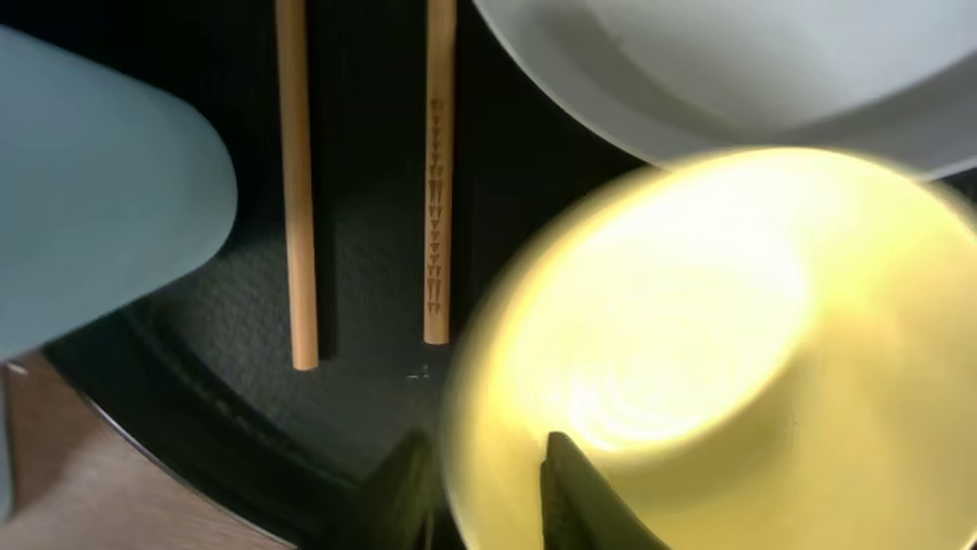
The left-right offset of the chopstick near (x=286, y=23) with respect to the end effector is 5.8 cm to the left.
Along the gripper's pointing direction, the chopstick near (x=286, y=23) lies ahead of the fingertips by 8.7 cm.
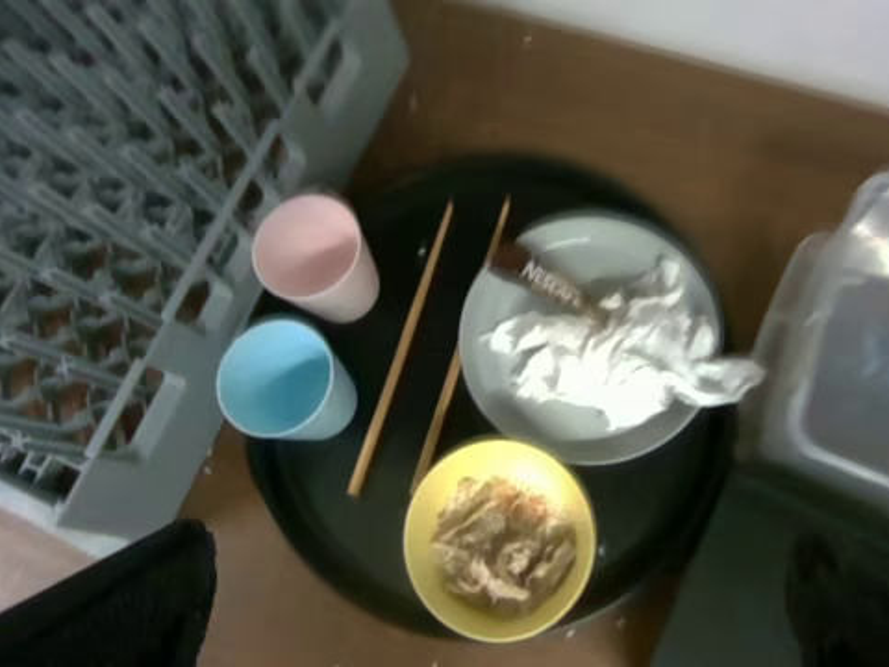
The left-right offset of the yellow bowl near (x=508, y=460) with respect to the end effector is 0.6 cm to the right.
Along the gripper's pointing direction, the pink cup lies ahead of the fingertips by 34.3 cm.
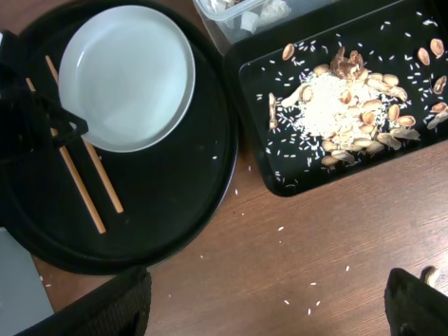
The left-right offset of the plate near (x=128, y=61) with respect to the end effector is 18.6 cm to the left.
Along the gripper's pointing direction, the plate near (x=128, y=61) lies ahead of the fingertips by 35.9 cm.
